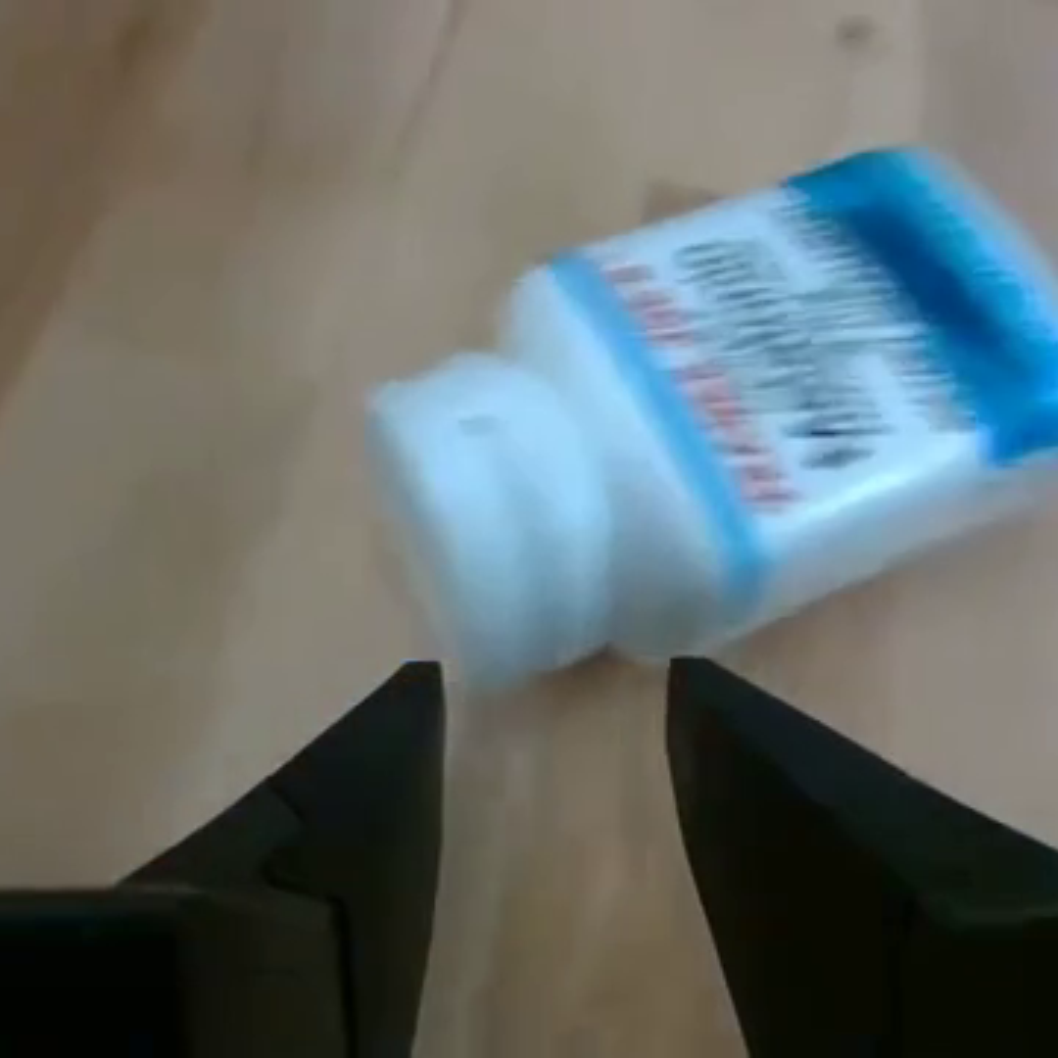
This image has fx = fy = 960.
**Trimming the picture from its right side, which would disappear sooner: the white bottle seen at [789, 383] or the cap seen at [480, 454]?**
the white bottle

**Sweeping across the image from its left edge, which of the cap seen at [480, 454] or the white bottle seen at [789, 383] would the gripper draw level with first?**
the cap

